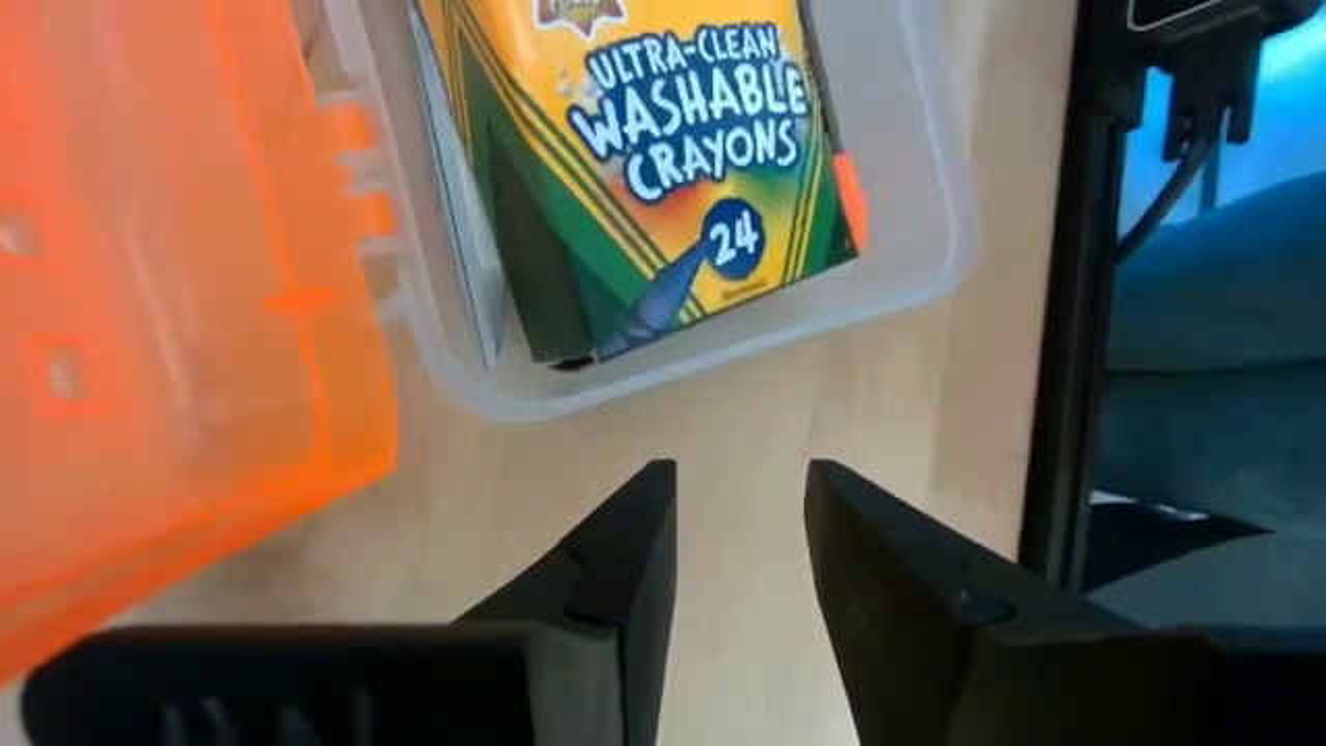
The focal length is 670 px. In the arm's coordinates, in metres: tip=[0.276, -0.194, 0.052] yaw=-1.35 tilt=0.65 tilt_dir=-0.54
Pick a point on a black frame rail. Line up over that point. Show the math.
Black frame rail: at (1068, 311)
Where the gripper would land: (598, 482)
Error right in the image ~ 0.174 m
Error up in the image ~ 0.056 m
Image right, in the arm's axes = (cos(yaw), sin(yaw)) = (cos(-1.35), sin(-1.35)) = (0.219, -0.976)
Image up, in the arm's axes = (-sin(yaw), cos(yaw)) = (0.976, 0.219)
Move = error right * image right + error up * image up = 0.174 * (0.219, -0.976) + 0.056 * (0.976, 0.219) = (0.093, -0.158) m
Target = tip + move = (0.276, -0.194) + (0.093, -0.158) = (0.369, -0.352) m
Length of the move = sqrt(0.093**2 + (-0.158)**2) = 0.183 m
Already lined up (within 0.02 m)? 0.183 >= 0.02, so no
